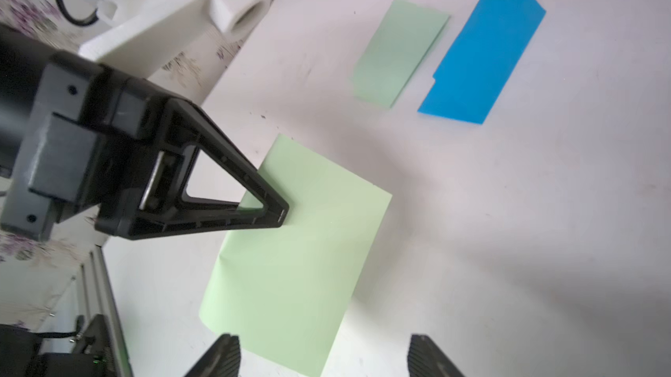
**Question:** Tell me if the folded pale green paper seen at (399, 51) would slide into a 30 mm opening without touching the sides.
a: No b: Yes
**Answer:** a: No

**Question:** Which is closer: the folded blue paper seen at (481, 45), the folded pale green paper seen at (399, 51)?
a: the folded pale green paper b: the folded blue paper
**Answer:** b: the folded blue paper

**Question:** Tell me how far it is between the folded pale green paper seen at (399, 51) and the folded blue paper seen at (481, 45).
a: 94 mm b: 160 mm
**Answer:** a: 94 mm

